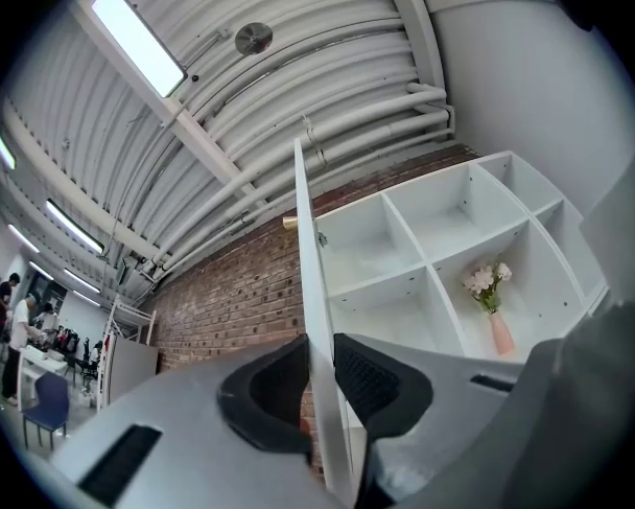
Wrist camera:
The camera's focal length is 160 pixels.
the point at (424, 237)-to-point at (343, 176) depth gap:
53.3 cm
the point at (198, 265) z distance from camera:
161.7 cm
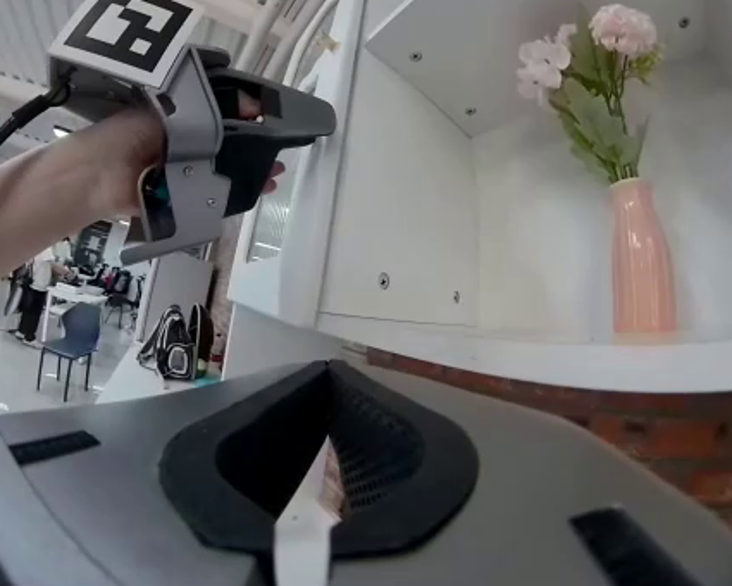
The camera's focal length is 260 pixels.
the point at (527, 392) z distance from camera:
34.9 cm
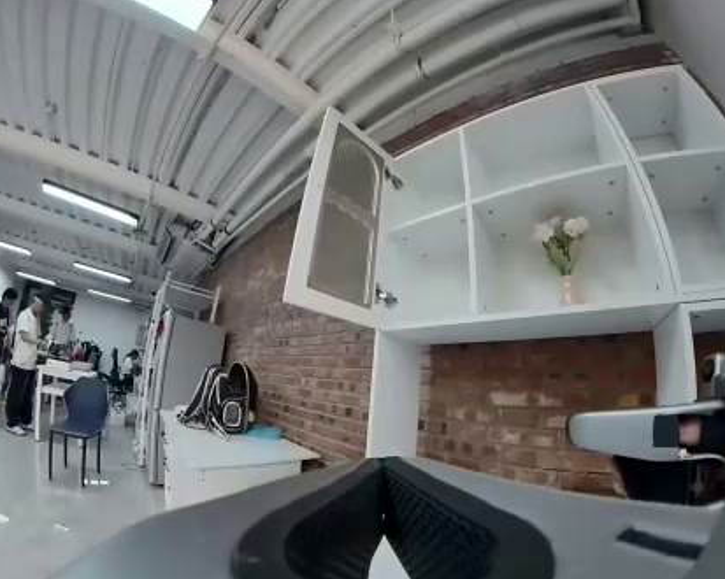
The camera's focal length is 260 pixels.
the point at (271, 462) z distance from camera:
95.6 cm
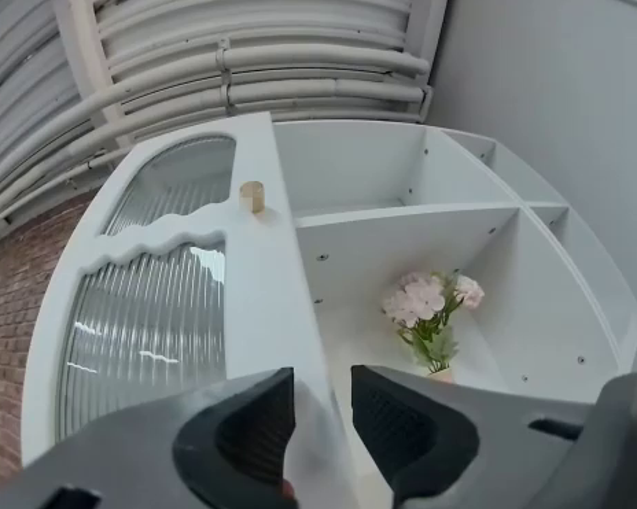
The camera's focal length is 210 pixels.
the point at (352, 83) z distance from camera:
81.6 cm
